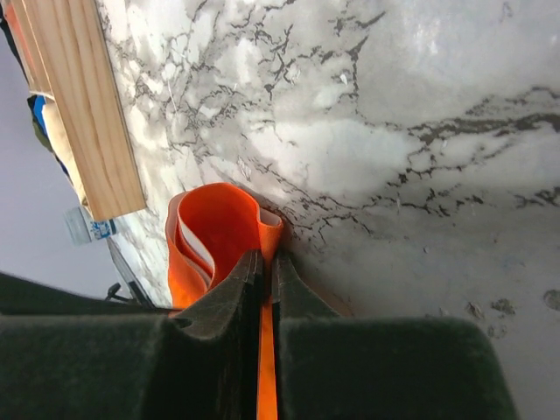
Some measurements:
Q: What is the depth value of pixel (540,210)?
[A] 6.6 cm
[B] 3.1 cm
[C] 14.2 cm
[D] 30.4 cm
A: A
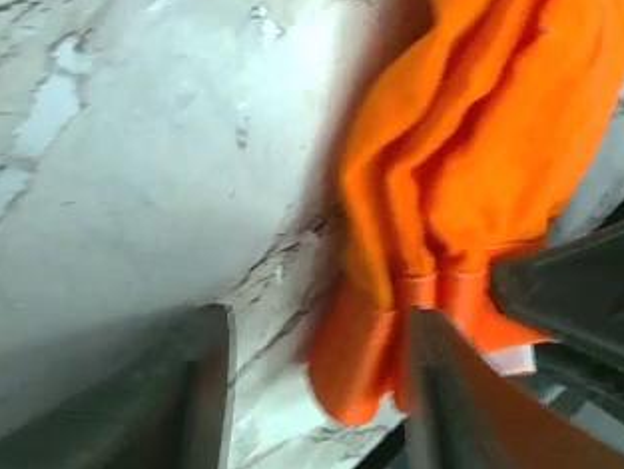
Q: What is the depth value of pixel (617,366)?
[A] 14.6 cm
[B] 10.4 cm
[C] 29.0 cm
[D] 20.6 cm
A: D
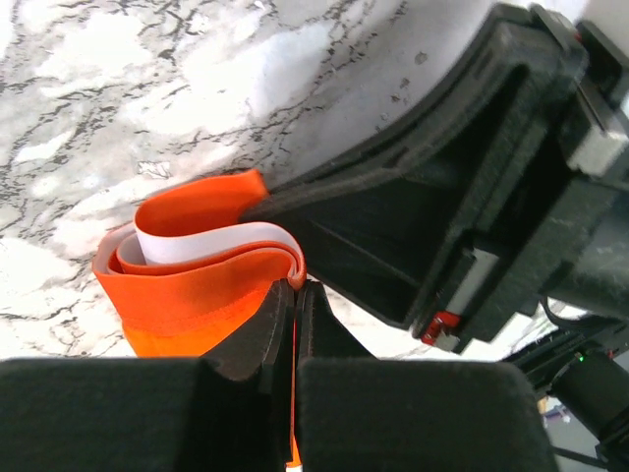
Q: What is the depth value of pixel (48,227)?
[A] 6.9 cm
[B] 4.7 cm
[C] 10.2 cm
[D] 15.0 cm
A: D
